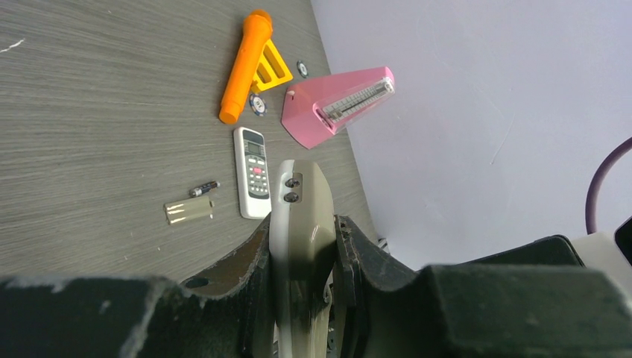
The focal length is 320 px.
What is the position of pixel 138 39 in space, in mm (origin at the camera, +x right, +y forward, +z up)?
(-208, 375, 165)

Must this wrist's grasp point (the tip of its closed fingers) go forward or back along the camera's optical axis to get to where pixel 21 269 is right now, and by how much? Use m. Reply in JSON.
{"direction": "forward", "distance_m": 0.089}

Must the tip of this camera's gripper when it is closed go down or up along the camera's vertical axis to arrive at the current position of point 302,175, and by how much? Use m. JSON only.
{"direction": "up", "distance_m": 0.020}

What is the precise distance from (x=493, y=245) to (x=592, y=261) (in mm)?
672

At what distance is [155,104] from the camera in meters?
0.373

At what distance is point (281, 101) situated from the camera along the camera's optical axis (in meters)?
0.609

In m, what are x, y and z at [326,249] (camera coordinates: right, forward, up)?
(0.003, 0.105, -0.023)

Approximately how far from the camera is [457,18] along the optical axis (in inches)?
29.23

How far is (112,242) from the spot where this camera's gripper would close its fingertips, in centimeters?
24.0

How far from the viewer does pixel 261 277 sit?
8.1 cm

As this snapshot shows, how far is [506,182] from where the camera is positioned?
28.87 inches

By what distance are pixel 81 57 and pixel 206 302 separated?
1.218 feet

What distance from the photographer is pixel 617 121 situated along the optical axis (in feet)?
2.072

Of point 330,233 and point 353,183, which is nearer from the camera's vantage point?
point 330,233

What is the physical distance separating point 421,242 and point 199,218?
2.065ft

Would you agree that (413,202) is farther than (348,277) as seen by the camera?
Yes

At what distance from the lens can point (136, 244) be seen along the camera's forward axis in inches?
12.38

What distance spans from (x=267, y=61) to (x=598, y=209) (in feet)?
2.423

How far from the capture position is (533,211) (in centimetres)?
71.4

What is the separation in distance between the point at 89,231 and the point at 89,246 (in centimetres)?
1.3

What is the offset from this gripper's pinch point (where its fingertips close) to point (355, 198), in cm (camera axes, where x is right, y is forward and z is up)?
(10.1, 64.7, -2.9)

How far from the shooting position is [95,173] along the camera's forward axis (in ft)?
0.978

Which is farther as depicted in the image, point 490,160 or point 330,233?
point 490,160

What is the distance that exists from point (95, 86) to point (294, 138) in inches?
13.65

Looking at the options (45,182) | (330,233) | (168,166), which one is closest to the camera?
(330,233)

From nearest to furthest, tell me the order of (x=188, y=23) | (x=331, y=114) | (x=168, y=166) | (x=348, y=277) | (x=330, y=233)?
(x=348, y=277), (x=330, y=233), (x=168, y=166), (x=188, y=23), (x=331, y=114)

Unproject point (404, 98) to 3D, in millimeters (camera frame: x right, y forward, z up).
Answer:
(225, 819, 208)
